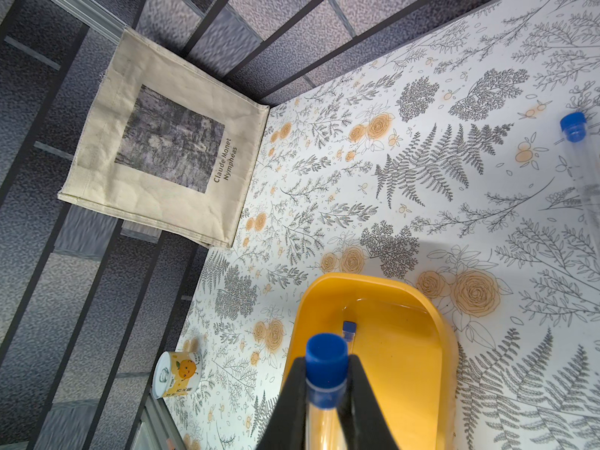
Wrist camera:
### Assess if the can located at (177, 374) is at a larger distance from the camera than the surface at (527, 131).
yes

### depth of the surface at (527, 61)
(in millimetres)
243 millimetres

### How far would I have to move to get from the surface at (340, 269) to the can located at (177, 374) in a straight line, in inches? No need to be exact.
15 inches

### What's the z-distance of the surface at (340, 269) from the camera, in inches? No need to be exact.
13 inches

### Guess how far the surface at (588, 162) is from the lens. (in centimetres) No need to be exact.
19 centimetres

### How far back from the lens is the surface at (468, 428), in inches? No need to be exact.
8 inches

